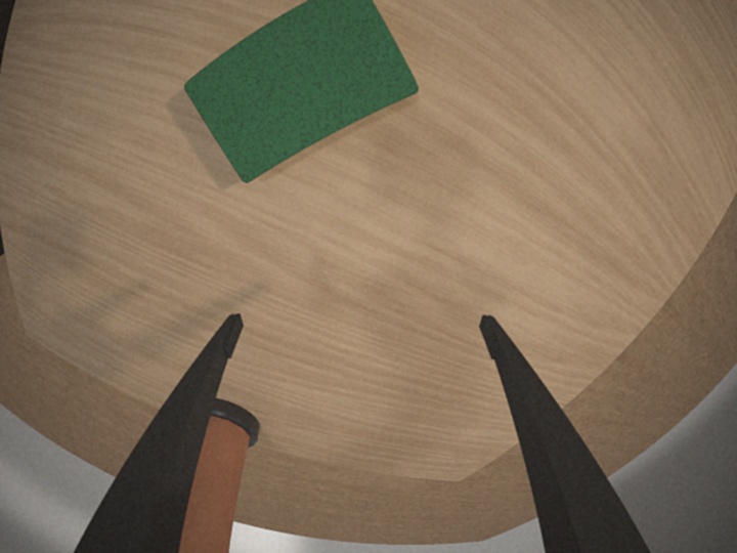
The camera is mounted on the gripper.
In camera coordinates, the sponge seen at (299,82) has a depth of 5.7 inches.
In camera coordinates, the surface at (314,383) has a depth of 12.0 inches.
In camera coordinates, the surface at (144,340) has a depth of 10.8 inches.
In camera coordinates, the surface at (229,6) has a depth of 5.3 inches.
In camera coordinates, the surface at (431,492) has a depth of 89.1 inches.
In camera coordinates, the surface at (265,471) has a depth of 78.4 inches.
